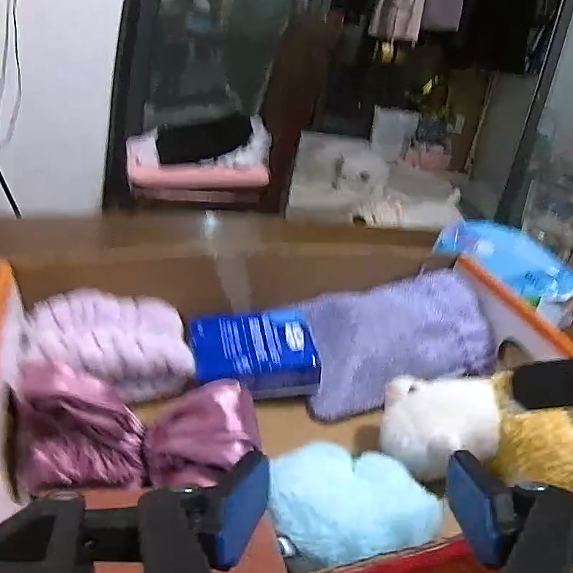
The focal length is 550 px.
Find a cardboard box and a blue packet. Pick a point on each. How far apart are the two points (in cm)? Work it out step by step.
Cardboard box: at (261, 278), depth ≈ 34.8 cm
Blue packet: at (261, 350), depth ≈ 31.6 cm
Difference across the image ≈ 4.6 cm
Depth difference = 34.8 − 31.6 = 3.2 cm
Straight-line distance = √(difference across the image² + depth difference²) = √(4.6² + 3.2²) = 5.6 cm
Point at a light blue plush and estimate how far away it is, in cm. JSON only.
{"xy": [344, 509], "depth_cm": 23.0}
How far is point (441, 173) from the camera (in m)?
3.331
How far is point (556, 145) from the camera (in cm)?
231.7
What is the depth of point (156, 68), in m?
1.577
